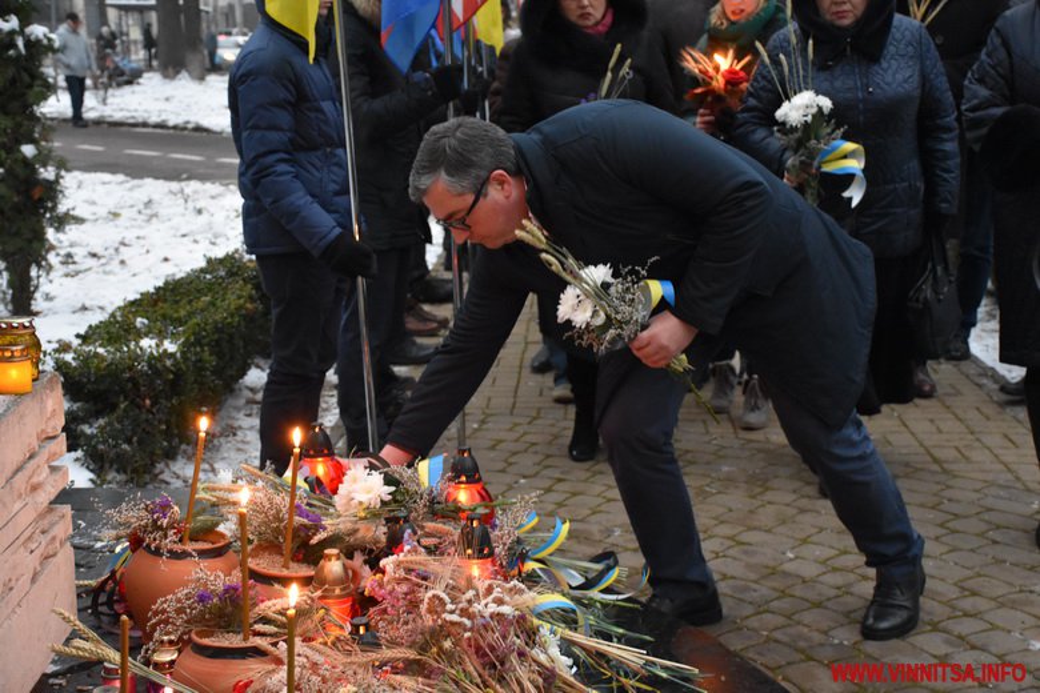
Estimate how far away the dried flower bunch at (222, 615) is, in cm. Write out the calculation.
Endpoints: (148, 613), (285, 596)
Physical size ≈ 28.6 cm
Apparent size = √((285 - 148)² + (613 - 596)²) = 138 px
Focal length ≈ 1300 px
Distance = focal length × physical size / apparent size = 1300 × 28.6 / 138 = 269.4 cm
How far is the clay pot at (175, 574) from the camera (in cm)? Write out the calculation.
Endpoints: (127, 612), (228, 536)
Physical size ≈ 28.5 cm
Apparent size = √((228 - 127)² + (612 - 536)²) = 126 px
Distance = focal length × physical size / apparent size = 1300 × 28.5 / 126 = 294.0 cm
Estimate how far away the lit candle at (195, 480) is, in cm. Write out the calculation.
Endpoints: (205, 411), (182, 541)
Physical size ≈ 28.2 cm
Apparent size = √((205 - 182)² + (541 - 411)²) = 132 px
Distance = focal length × physical size / apparent size = 1300 × 28.2 / 132 = 277.7 cm
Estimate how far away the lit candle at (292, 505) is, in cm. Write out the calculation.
Endpoints: (297, 426), (284, 567)
Physical size ≈ 30.0 cm
Apparent size = √((297 - 284)² + (567 - 426)²) = 142 px
Distance = focal length × physical size / apparent size = 1300 × 30.0 / 142 = 274.6 cm
